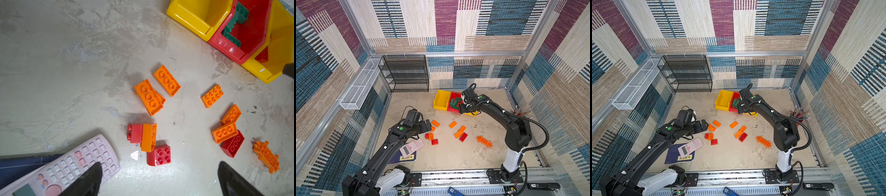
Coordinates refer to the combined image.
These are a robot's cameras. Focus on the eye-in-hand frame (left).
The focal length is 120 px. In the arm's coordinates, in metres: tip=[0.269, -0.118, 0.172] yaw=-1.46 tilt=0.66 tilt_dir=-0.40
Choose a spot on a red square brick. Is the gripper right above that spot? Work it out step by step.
Red square brick: pixel (159, 156)
Going straight down, the gripper lands at: (133, 136)
Gap right in the picture ≈ 0.055 m
Gap up in the picture ≈ -0.046 m
Picture right, in the arm's axes = (cos(yaw), sin(yaw)) = (cos(-1.46), sin(-1.46)) = (0.111, -0.994)
Picture up, in the arm's axes = (-sin(yaw), cos(yaw)) = (0.994, 0.111)
Move = gap right × picture right + gap up × picture up = 0.055 × (0.111, -0.994) + (-0.046) × (0.994, 0.111) = (-0.040, -0.060) m
New position = tip + move = (0.269, -0.118) + (-0.040, -0.060) = (0.229, -0.178) m
Distance to move = √((-0.040)² + (-0.060)²) = 0.072 m
Lined up (within 0.02 m)? 0.072 ≥ 0.02, so no
